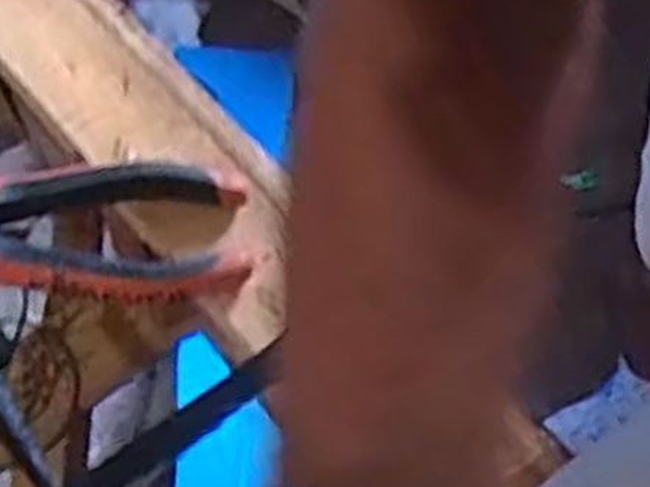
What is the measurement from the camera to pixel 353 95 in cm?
31.0

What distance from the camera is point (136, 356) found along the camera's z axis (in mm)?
572

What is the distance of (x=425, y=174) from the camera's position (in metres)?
0.30

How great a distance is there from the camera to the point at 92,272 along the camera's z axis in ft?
1.40

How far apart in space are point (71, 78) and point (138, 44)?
1.31 inches

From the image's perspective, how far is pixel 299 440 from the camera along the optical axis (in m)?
0.29

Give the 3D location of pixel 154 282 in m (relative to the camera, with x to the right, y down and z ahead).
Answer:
(-0.065, 0.015, 0.431)

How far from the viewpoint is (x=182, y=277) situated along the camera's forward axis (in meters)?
0.43

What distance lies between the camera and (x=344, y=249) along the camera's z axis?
0.973 ft

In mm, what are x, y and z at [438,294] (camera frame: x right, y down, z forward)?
(29, 13, 299)

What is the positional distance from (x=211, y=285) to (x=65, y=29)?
15.3 centimetres

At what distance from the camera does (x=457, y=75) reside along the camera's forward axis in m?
0.31

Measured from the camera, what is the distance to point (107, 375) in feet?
1.85

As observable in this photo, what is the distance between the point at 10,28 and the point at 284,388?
282 mm

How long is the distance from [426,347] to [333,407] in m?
0.03

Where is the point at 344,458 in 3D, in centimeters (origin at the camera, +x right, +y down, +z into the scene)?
(0.5, 5.4, 29.0)

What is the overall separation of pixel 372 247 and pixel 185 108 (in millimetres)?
210
